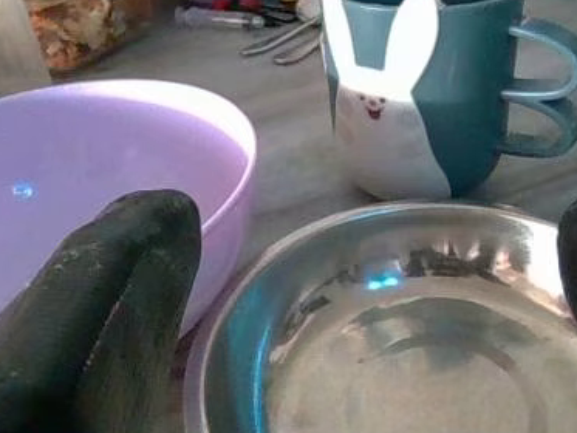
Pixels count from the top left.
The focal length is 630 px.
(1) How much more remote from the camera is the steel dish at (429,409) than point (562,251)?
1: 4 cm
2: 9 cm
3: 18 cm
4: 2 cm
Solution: 2
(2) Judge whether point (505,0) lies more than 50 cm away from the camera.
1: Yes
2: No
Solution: 2
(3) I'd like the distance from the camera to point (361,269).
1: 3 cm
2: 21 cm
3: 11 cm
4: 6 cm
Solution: 2
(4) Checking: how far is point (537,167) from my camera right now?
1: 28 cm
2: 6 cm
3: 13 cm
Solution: 1
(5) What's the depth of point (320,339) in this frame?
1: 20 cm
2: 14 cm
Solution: 1
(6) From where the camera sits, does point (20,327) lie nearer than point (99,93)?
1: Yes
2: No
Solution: 1
